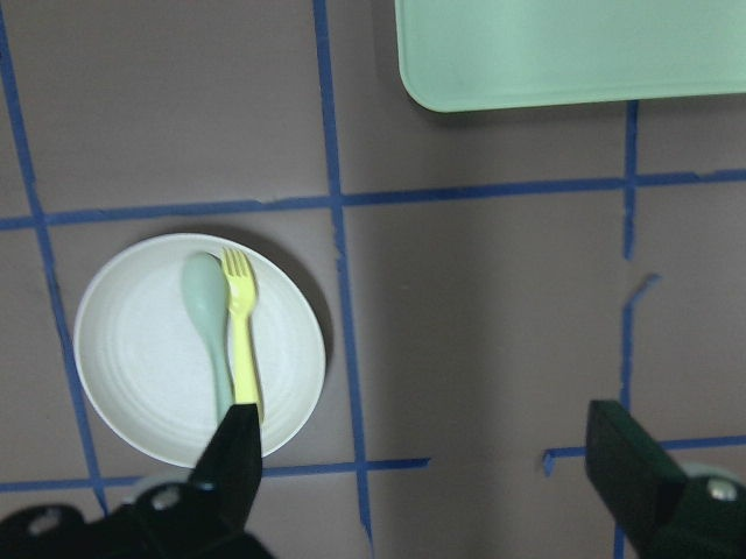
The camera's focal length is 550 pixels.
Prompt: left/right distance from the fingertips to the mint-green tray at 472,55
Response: 2.0 in right

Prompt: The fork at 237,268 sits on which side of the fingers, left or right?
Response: Left

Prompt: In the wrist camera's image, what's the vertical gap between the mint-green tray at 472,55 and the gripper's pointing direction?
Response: 6.0 in up

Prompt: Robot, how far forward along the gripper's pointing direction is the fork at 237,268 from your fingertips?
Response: About 11.1 in

